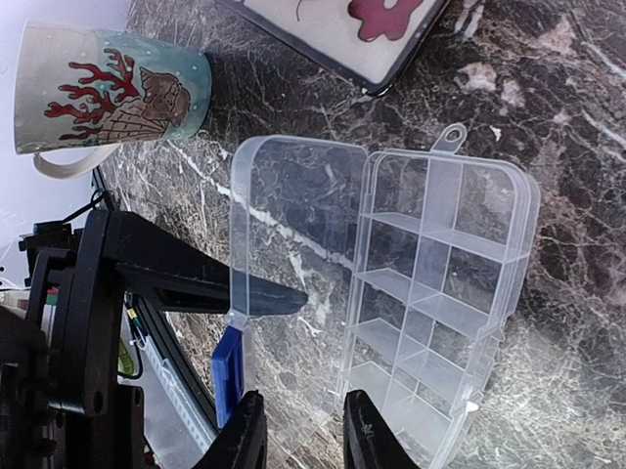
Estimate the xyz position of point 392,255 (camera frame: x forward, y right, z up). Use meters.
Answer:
(0.143, 0.039, -0.009)

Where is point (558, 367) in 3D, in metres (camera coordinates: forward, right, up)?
(0.094, 0.096, -0.050)

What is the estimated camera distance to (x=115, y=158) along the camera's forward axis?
1.397 ft

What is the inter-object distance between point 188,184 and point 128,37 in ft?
0.420

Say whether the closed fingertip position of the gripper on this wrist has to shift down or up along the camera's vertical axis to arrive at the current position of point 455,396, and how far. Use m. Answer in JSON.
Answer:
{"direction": "down", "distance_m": 0.019}

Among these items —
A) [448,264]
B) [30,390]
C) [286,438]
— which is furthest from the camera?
[286,438]

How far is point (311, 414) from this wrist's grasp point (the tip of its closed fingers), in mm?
121

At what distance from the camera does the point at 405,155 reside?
131 mm

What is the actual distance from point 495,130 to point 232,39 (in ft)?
0.600

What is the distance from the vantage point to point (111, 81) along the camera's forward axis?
0.168 meters

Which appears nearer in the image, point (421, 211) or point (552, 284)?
point (552, 284)

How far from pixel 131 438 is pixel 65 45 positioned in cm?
21.1

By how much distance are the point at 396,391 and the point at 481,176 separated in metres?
0.107

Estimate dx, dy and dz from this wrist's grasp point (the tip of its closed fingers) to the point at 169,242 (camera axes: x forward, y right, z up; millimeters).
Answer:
(18, -47, 49)

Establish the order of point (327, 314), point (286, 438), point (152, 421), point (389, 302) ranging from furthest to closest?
point (152, 421) > point (286, 438) > point (327, 314) > point (389, 302)

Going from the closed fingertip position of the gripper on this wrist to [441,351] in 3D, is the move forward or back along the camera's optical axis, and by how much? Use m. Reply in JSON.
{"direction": "forward", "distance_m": 0.036}

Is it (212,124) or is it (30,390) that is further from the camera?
(212,124)

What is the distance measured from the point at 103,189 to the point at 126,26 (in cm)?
27.2

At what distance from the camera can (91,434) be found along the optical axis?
9.6 cm

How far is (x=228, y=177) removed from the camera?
222 millimetres

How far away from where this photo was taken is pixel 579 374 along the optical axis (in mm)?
88

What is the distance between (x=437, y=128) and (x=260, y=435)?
0.405ft

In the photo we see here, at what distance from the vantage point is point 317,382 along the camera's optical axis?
0.188 metres

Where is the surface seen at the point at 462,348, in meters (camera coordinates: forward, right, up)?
(0.122, 0.065, -0.047)

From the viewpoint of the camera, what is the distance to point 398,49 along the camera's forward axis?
10.7 cm

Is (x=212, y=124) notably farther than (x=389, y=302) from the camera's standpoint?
Yes

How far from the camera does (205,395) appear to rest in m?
0.309
